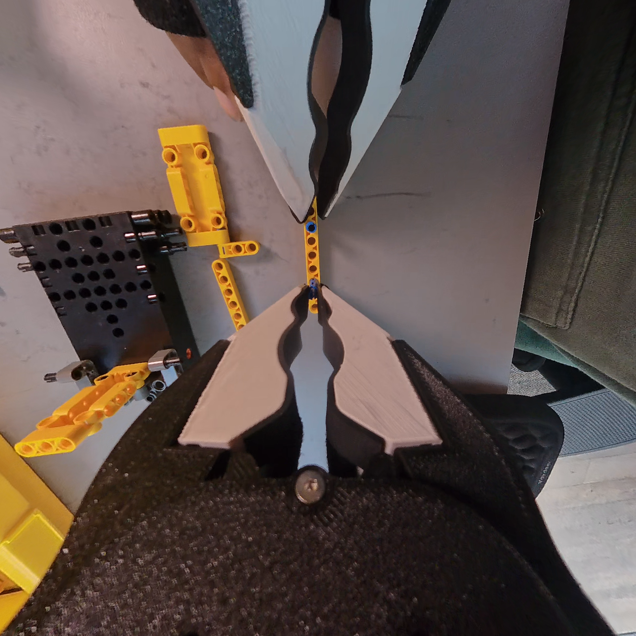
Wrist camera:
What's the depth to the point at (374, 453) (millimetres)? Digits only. 67
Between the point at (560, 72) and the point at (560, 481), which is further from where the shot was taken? point at (560, 481)
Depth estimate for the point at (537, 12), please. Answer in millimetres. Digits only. 126
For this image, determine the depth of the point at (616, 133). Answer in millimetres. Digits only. 123
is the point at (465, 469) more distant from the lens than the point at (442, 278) Nope.
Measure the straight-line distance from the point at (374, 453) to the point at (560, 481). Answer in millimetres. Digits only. 1839
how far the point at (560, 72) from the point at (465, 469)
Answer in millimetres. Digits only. 203
